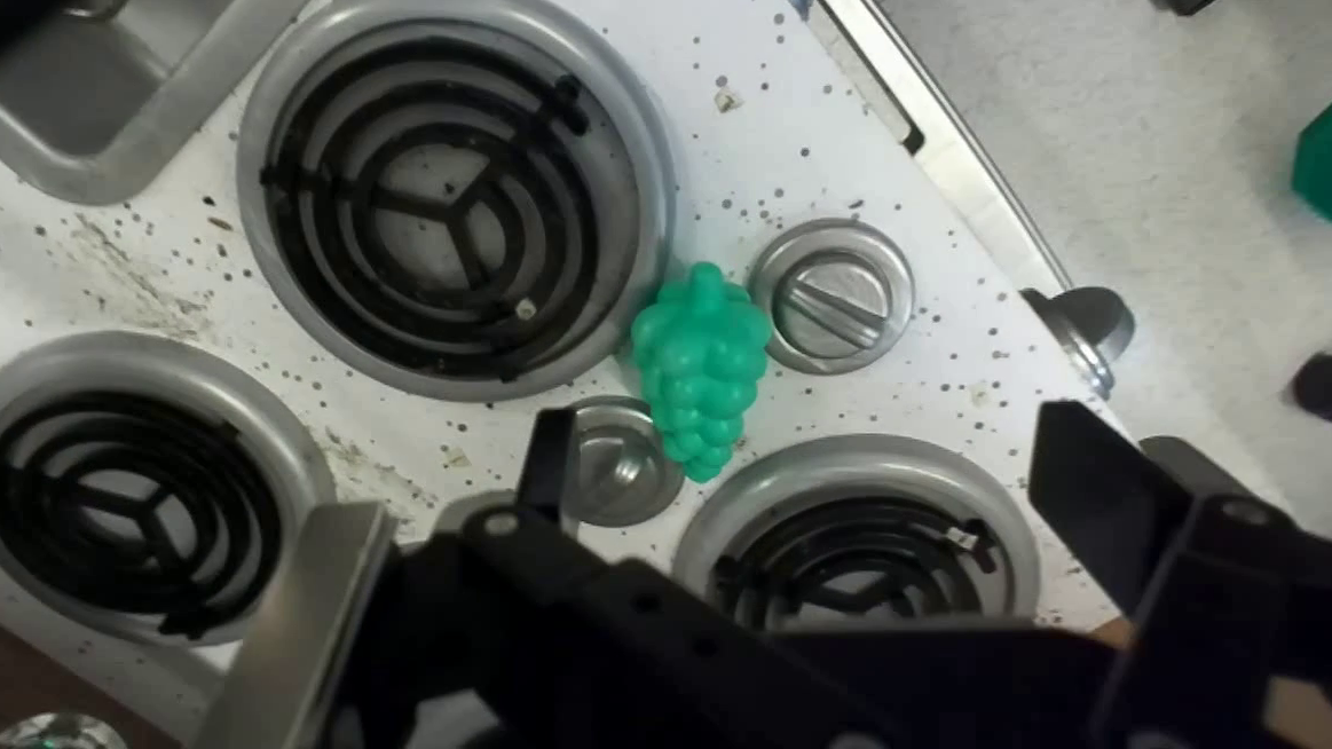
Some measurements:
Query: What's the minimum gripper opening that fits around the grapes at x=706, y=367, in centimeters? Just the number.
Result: 4.4
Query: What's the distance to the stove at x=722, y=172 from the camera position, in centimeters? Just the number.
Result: 26.2
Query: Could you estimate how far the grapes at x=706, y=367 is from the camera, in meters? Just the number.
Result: 0.248
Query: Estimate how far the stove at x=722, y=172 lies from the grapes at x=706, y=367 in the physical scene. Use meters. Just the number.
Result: 0.062
